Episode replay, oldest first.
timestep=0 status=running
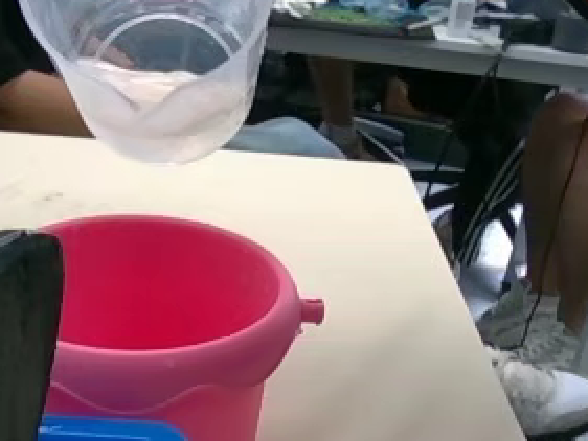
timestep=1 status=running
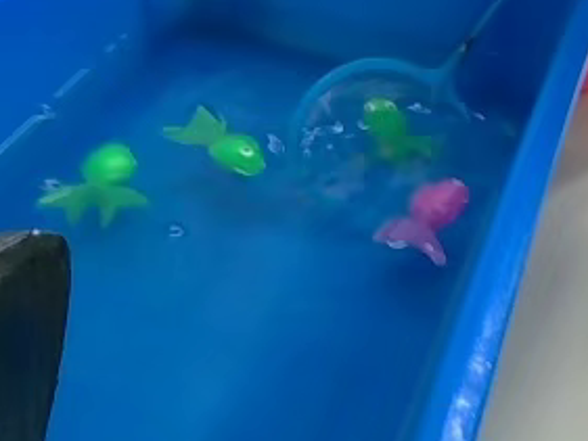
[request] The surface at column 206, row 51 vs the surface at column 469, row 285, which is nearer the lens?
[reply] It's the surface at column 469, row 285.
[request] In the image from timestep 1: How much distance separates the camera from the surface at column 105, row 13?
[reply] Roughly 32.2 centimeters from the viewpoint.
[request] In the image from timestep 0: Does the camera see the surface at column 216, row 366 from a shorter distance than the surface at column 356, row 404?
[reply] Yes
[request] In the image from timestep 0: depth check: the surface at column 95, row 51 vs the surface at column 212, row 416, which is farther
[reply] That's the surface at column 95, row 51.
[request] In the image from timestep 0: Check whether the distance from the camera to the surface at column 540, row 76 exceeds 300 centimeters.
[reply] No
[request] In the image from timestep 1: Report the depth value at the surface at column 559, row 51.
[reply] Its depth is about 25.0 centimeters.
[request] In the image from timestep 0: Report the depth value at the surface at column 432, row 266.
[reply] It's 50.8 centimeters away.
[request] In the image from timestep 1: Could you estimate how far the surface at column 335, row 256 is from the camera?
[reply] I'd estimate 26.7 centimeters.
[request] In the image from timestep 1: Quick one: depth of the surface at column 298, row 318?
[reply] The depth is 24.6 centimeters.
